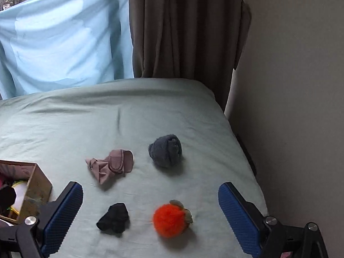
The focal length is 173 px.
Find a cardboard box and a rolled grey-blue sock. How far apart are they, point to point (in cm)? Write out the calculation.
Cardboard box: pixel (35, 191), depth: about 32.2 cm
Rolled grey-blue sock: pixel (166, 150), depth: about 40.6 cm
Difference in the image plane: about 31.7 cm
Depth difference = 40.6 - 32.2 = 8.4 cm
Straight-line distance = sqrt(difference in the image plane^2 + depth difference^2) = sqrt(31.7^2 + 8.4^2) = 32.8 cm
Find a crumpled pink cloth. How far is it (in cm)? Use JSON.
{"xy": [111, 165], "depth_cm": 41.9}
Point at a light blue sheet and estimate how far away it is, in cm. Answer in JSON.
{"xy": [59, 40], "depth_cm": 80.3}
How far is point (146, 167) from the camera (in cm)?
44.3
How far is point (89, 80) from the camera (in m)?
1.019
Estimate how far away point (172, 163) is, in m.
0.414
